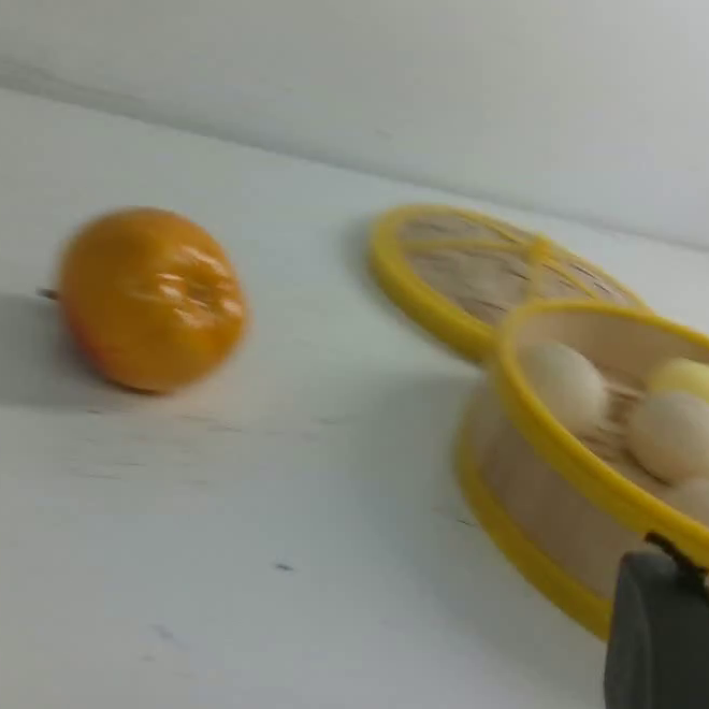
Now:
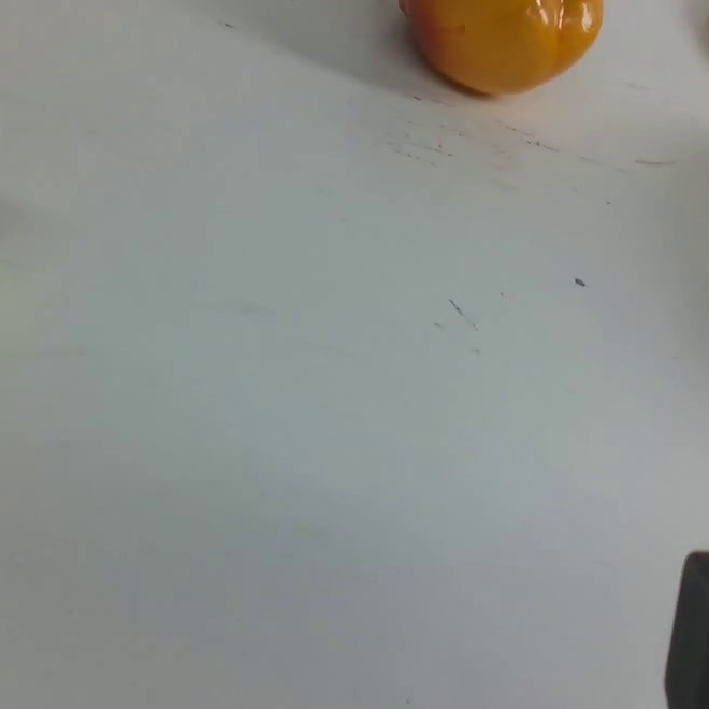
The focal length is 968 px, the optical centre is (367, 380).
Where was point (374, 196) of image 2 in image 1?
[57, 533]
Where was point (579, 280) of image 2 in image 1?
[281, 566]
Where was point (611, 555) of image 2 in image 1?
out of view
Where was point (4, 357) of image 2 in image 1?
out of view
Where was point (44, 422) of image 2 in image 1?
out of view
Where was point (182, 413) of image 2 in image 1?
out of view
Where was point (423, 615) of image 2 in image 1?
out of view
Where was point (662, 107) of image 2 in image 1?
[334, 358]
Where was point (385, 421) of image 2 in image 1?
out of view
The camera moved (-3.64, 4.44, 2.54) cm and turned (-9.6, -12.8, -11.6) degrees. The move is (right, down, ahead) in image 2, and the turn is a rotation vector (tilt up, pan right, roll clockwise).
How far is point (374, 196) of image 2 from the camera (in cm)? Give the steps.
Same point in image 1: (57, 533)
Lens distortion: small
Without the rotation = (57, 533) rotated by (9.6, 12.8, 11.6) degrees = (277, 326)
Parallax in y = 326 - 196 = 130 px
Pixels from centre = 326 - 380 = -54 px
Depth = (focal length · move down - pixels from centre · move ahead) / parallax = (968 · 4.44 - (-54) · 2.54) / 130 = (4297.92 - (-137.16)) / 130 = 4435.08 / 130 = 34.1 cm
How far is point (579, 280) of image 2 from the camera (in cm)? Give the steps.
Same point in image 1: (281, 566)
Lens distortion: small
Without the rotation = (281, 566) rotated by (9.6, 12.8, 11.6) degrees = (478, 403)
Parallax in y = 403 - 280 = 123 px
Pixels from centre = 403 - 380 = 23 px
Depth = (focal length · move down - pixels from centre · move ahead) / parallax = (968 · 4.44 - 23 · 2.54) / 123 = (4297.92 - 58.42) / 123 = 4239.5 / 123 = 34.5 cm
